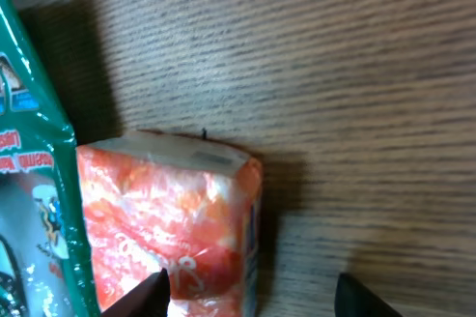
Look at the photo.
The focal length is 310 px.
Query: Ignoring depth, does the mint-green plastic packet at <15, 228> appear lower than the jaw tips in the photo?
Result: No.
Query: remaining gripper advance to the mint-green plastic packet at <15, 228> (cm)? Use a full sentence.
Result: Only counting the approach direction, the mint-green plastic packet at <15, 228> is forward of the fingertip plane by 4.9 centimetres.
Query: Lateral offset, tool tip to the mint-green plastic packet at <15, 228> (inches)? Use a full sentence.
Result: The side-to-side move that centers the gripper on the mint-green plastic packet at <15, 228> is 4.4 inches left.
